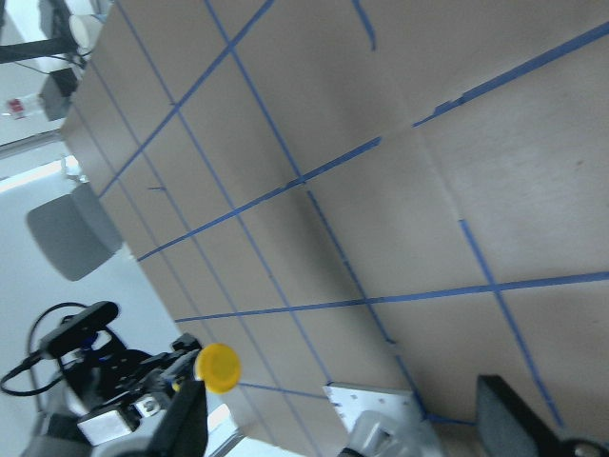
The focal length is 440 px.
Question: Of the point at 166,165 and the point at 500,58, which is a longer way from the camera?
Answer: the point at 166,165

